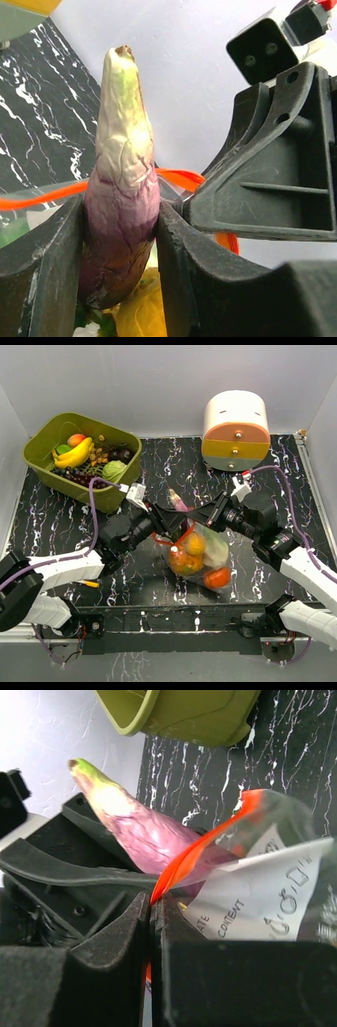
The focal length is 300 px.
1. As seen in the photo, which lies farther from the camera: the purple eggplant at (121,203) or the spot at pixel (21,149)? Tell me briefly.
The spot at pixel (21,149), I'd say.
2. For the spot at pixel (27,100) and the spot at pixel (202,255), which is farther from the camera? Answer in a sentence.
It's the spot at pixel (27,100).
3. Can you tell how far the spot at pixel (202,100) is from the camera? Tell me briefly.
Roughly 65.8 centimetres.
